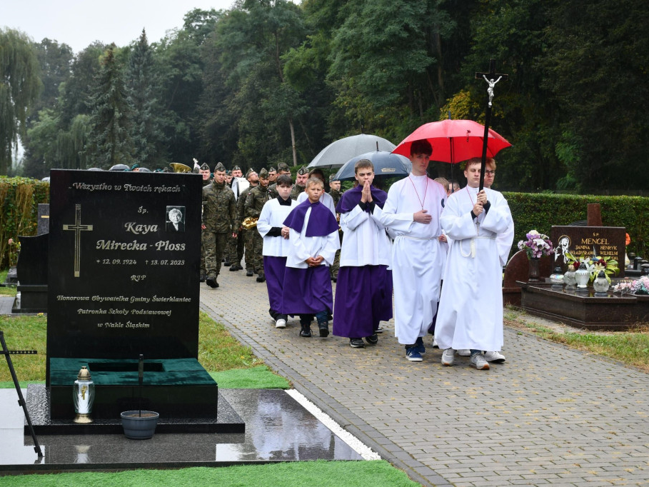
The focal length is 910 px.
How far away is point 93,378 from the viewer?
6.83 m

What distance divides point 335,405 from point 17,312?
24.3 ft

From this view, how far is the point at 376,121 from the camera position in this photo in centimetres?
5341

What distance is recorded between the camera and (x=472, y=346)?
31.3ft

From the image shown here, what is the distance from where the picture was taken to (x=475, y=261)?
9.69 metres

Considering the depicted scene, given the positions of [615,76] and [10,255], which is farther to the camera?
[615,76]

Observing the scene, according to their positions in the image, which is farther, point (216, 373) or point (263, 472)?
point (216, 373)

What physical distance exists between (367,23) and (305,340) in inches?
1372

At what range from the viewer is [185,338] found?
24.8 ft

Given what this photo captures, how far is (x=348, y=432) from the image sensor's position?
689 cm

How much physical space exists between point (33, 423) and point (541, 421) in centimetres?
396

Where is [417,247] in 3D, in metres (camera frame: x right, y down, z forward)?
(1.05, 0.04, 10.27)

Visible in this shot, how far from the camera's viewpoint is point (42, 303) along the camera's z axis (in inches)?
535

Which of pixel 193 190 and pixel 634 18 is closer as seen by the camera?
pixel 193 190

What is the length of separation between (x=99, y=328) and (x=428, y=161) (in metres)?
4.77

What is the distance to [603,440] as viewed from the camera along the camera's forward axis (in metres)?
6.85

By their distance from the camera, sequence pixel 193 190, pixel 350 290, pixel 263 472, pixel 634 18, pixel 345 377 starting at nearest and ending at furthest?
pixel 263 472 < pixel 193 190 < pixel 345 377 < pixel 350 290 < pixel 634 18

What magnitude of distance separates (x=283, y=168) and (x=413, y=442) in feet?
38.9

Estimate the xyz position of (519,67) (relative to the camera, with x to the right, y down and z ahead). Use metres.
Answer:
(8.97, -8.10, 41.71)

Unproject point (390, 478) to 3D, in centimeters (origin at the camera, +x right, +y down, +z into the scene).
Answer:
(42, 147, 570)

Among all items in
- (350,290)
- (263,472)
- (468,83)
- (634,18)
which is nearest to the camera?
(263,472)

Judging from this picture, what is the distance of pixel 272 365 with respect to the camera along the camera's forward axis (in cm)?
965

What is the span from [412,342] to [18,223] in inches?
491
